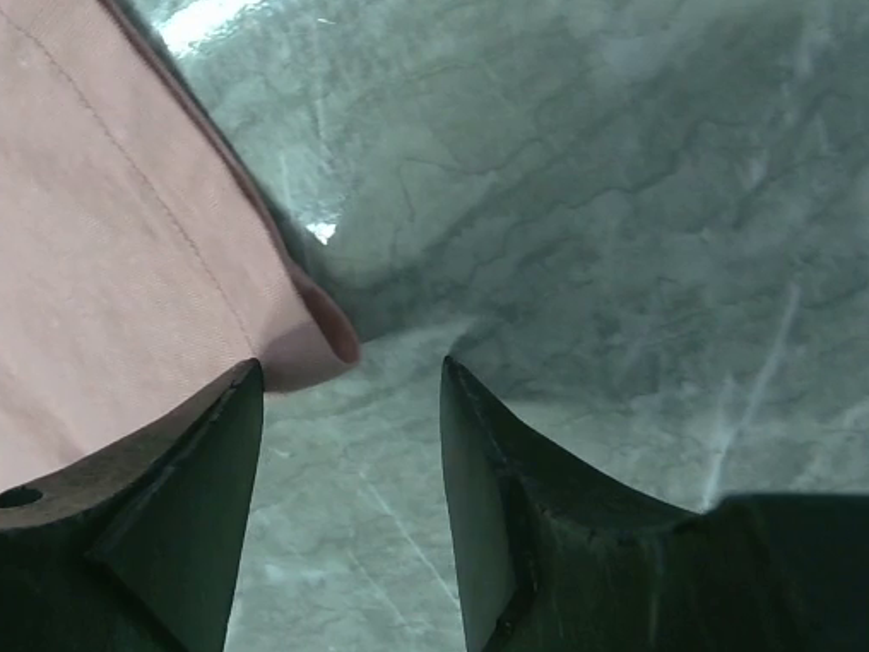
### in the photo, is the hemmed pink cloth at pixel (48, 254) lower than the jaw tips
no

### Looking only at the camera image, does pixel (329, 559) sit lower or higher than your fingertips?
lower

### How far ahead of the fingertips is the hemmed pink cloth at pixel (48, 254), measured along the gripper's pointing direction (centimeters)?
3.5 centimeters

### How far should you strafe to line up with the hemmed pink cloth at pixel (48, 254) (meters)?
left by 0.078 meters

